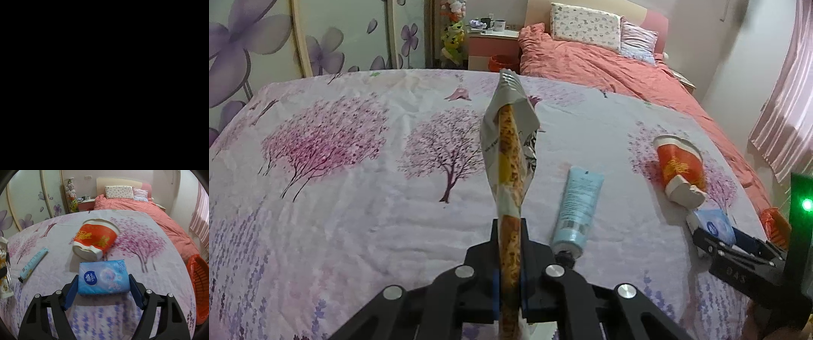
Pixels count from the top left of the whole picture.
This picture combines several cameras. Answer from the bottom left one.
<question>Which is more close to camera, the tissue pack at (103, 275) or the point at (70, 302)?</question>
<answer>the point at (70, 302)</answer>
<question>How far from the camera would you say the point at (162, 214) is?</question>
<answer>40.6 inches</answer>
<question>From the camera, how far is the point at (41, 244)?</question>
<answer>7.6 inches</answer>
